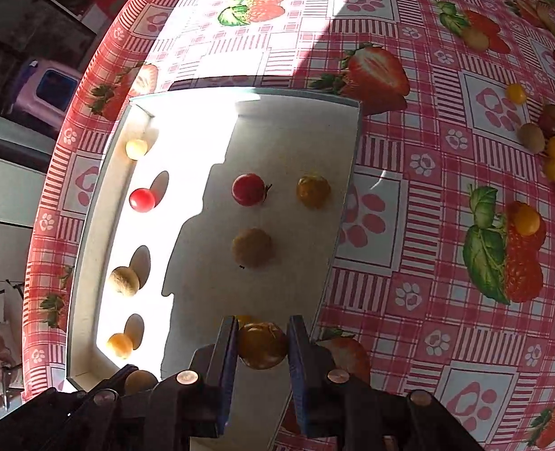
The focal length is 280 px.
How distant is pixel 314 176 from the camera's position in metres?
0.18

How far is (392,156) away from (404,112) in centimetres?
4.1

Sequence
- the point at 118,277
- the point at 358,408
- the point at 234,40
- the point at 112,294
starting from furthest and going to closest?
the point at 234,40
the point at 112,294
the point at 118,277
the point at 358,408

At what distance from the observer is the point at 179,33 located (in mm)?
273

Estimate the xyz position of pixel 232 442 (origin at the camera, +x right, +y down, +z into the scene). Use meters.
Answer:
(-0.034, 0.173, 0.169)

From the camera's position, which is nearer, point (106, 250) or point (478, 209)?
point (478, 209)

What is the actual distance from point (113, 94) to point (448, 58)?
35.2cm

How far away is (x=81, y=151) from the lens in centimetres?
23.8

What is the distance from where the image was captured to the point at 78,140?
0.23 meters

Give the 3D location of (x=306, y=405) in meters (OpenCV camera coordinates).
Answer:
(0.009, 0.051, 0.067)

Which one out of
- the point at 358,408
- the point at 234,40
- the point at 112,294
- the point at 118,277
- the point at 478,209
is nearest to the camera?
the point at 358,408

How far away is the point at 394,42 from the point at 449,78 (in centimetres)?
6.0

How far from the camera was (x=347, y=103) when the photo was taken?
0.535 feet

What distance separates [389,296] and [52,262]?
1.036 ft

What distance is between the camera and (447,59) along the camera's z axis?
7.32 inches

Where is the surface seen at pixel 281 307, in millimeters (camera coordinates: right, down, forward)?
(3, 56, 181)

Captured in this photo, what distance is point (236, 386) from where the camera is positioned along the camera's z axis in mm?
178

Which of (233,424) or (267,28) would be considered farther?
(267,28)

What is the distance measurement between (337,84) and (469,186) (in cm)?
13.1

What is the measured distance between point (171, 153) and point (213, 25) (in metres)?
0.18

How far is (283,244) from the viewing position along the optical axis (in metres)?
0.19

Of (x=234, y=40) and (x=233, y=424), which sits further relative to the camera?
(x=234, y=40)

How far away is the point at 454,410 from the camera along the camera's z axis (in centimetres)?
13.7
